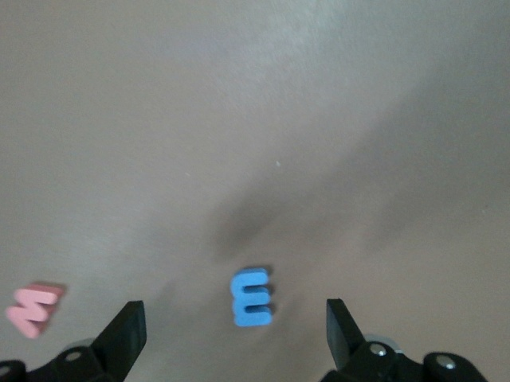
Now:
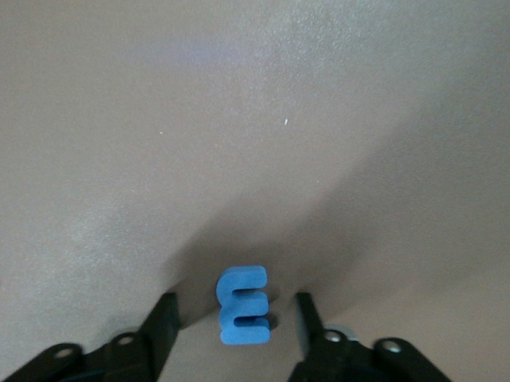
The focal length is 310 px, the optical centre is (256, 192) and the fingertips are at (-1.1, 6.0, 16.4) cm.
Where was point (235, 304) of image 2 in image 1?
[244, 296]
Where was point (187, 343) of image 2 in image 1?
[209, 326]
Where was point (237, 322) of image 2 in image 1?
[247, 310]
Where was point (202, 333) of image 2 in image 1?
[220, 318]
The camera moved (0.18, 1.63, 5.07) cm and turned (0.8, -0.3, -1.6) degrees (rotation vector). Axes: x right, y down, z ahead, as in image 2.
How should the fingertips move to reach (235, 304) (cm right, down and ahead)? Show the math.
In image 1: (244, 296)
Lens distortion: small
With the camera's turn undone = (244, 296) rotated by (-0.8, 0.3, 1.6) degrees = (243, 300)
Disparity in x = 243 - 235 = 8 px, too small to triangulate
Depth by eye ≈ 14.1 cm
Right of the camera = (x - centre x) × depth / focal length = (235 - 256) × 14.1 / 310 = -1.0 cm
Down from the camera = (y - centre y) × depth / focal length = (304 - 192) × 14.1 / 310 = 5.1 cm
From the fingertips = (right, down, depth) - fingertips = (-1.0, 5.1, 14.1) - (-1.1, 6.0, 16.4) = (0.1, -0.9, -2.3) cm
Between the fingers? maybe
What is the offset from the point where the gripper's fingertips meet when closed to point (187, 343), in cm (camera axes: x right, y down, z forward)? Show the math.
In image 1: (209, 326)
Lens distortion: small
With the camera's turn undone = (209, 326) rotated by (-0.8, 0.3, 1.6) degrees = (207, 330)
Disparity in x = 207 - 187 = 20 px
Pixels from centre = 207 - 256 = -49 px
Depth = (focal length × move right - pixels from centre × move ahead) / disparity = (310 × 0.18 - (-49) × 5.07) / 20 = (55.8 - (-248.43)) / 20 = 304.23 / 20 = 15.2 cm
Right of the camera = (x - centre x) × depth / focal length = (187 - 256) × 15.2 / 310 = -3.4 cm
Down from the camera = (y - centre y) × depth / focal length = (343 - 192) × 15.2 / 310 = 7.4 cm
From the fingertips = (right, down, depth) - fingertips = (-3.4, 7.4, 15.2) - (-1.1, 6.0, 16.4) = (-2.3, 1.4, -1.2) cm
Between the fingers? maybe
